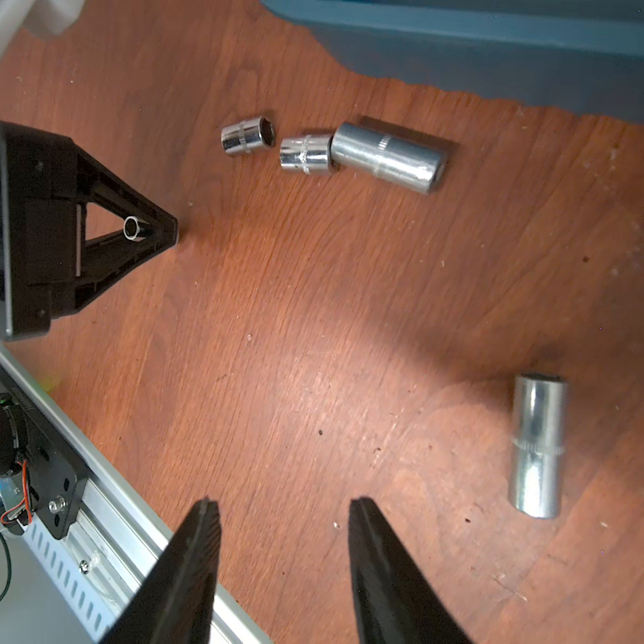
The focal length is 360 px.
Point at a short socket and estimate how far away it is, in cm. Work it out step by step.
Pixel: (251, 135)
Endpoints: (221, 143), (273, 129)
Size in the image = sqrt((273 - 221)**2 + (143 - 129)**2) = 54 px
Physical size ~ 2.8 cm
Distance = focal length * physical size / size in the image = 360 * 2.8 / 54 = 18.7 cm
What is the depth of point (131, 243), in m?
0.197
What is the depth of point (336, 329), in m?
0.181
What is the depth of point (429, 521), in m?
0.164
